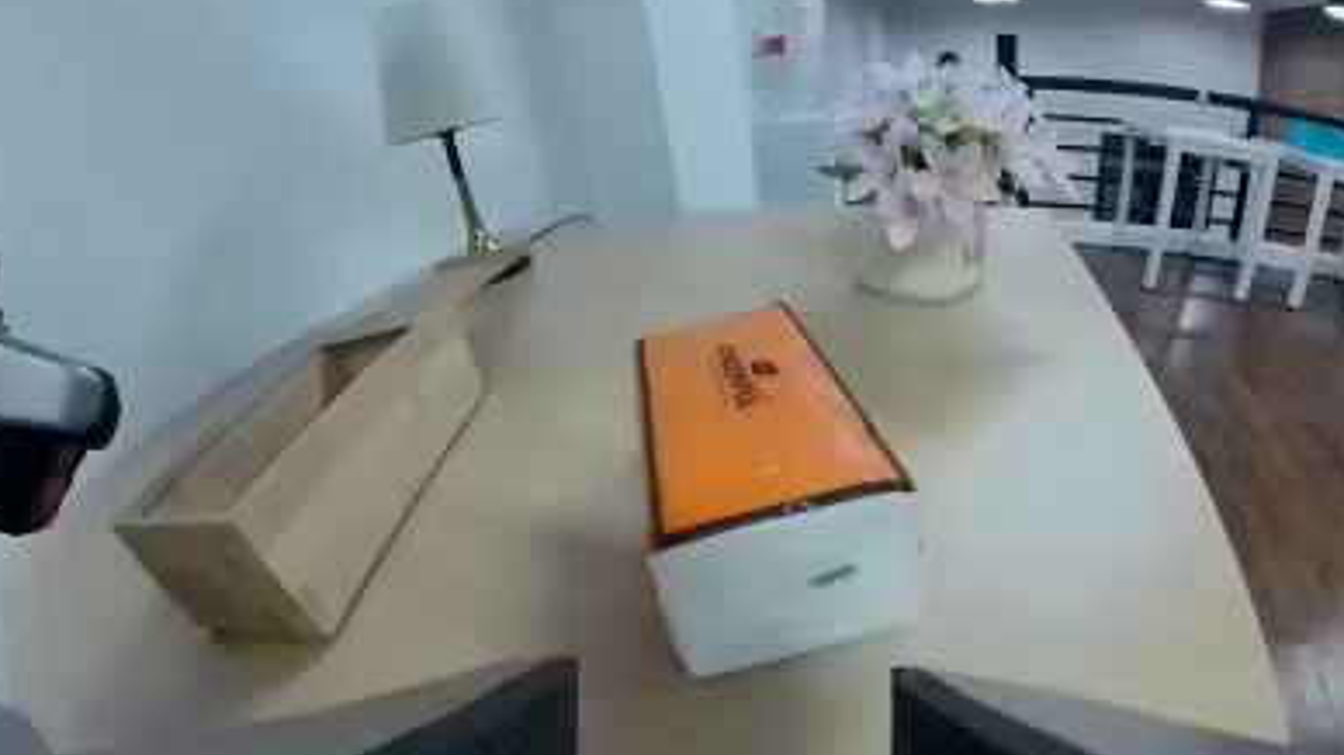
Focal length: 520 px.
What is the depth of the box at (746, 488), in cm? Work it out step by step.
True size: about 7.6 cm
Edges: (650, 515), (887, 451)
Size in the image = sqrt((887 - 650)^2 + (515 - 451)^2) = 245 px
Depth = focal length * true size / size in the image = 520 * 7.6 / 245 = 16.1 cm
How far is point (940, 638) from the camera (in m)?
0.182
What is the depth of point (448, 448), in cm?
33.0
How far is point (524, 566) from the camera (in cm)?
23.7
